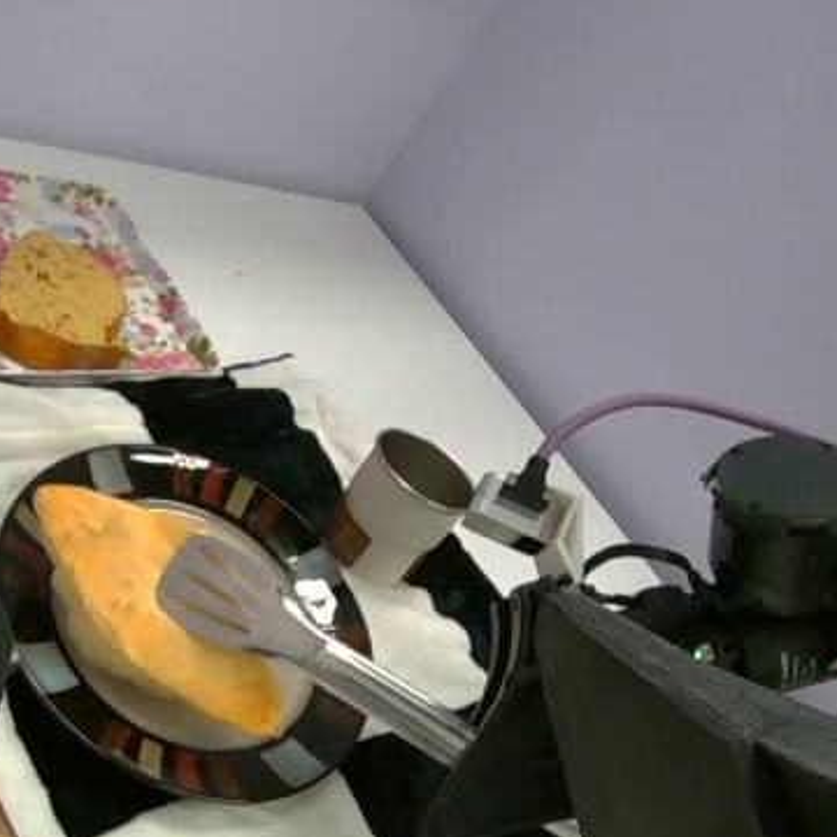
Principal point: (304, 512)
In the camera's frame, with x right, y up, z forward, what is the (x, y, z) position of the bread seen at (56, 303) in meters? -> [-0.163, 0.138, 0.599]
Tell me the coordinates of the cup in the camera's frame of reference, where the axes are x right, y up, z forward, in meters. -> [0.064, 0.012, 0.560]
